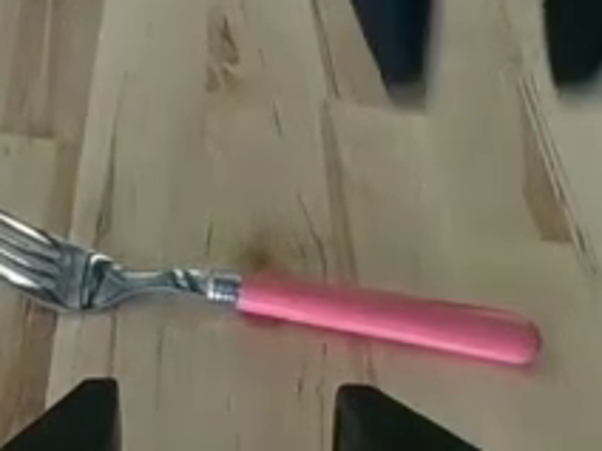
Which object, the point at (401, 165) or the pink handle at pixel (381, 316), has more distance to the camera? point at (401, 165)
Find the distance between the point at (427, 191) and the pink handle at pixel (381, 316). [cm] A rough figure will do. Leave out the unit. 7
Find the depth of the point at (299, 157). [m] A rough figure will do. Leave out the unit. 0.35
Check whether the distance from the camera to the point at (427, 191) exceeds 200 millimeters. Yes
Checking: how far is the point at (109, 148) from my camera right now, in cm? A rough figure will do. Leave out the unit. 33
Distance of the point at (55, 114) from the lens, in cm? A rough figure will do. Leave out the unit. 33
